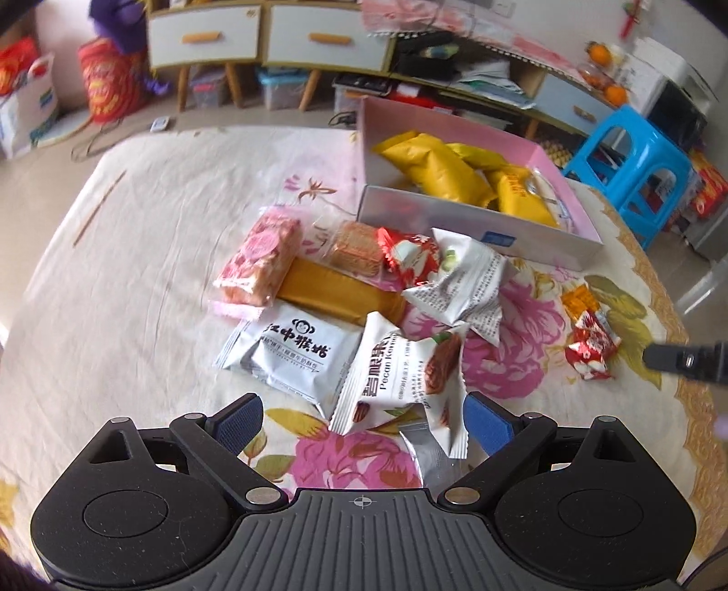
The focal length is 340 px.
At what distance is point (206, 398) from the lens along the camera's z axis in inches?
7.43

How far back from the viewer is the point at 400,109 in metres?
0.353

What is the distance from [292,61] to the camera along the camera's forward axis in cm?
81.8

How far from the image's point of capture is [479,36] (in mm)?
755

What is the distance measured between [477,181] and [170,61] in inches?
42.29

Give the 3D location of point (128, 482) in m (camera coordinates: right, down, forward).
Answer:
(-0.051, 0.037, 0.054)

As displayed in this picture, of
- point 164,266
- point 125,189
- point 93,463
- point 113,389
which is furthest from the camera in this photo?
point 125,189

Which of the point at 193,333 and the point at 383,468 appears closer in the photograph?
the point at 383,468

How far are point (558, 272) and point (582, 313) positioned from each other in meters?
0.062

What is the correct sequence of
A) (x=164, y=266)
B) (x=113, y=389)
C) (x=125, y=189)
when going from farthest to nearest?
(x=125, y=189) > (x=164, y=266) > (x=113, y=389)

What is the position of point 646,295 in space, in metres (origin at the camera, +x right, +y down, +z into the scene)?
(0.368, -0.026, 0.330)

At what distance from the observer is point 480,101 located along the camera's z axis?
95.0 cm

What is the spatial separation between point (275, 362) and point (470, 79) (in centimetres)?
114.8

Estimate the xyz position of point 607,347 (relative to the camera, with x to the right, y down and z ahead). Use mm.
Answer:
(201, 27, 227)

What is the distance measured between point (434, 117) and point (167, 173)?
12.39 inches

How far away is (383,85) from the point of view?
92.9 cm

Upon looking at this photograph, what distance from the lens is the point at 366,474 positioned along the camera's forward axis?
0.182m

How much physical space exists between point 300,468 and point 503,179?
321mm

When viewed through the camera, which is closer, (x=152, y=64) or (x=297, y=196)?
(x=297, y=196)

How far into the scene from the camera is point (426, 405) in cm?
15.9

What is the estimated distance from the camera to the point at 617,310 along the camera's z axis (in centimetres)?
30.0

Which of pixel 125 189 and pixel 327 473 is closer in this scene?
pixel 327 473

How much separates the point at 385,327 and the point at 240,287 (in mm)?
93
